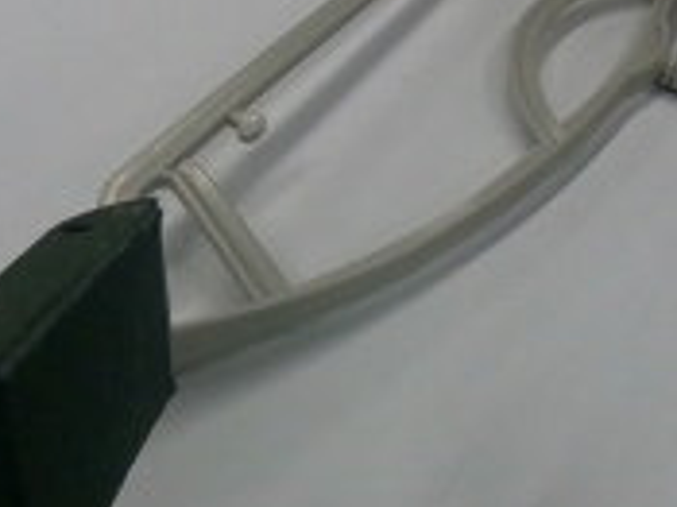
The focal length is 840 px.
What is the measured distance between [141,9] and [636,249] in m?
0.205

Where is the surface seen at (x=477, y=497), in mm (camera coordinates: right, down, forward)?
(31, 53, 188)

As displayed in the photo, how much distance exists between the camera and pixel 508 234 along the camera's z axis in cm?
24.0

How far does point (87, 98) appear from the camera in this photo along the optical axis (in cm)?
28.5

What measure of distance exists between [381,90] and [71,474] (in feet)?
0.737

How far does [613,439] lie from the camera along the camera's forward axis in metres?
0.195

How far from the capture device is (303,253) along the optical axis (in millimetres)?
238

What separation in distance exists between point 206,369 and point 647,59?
0.603 ft

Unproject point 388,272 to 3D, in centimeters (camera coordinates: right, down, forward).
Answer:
(1.4, 0.5, 22.7)

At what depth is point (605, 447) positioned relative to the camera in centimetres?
19.4

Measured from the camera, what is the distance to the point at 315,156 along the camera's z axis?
0.869 ft

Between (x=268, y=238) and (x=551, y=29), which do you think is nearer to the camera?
(x=268, y=238)

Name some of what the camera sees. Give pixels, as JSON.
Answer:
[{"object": "whole hanger", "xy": [470, 129]}]

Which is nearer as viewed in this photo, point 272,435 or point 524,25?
point 272,435

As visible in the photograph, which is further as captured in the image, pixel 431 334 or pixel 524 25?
pixel 524 25

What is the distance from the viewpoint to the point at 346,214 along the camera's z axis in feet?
0.811

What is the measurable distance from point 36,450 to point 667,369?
6.81 inches

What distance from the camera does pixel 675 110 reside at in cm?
27.6
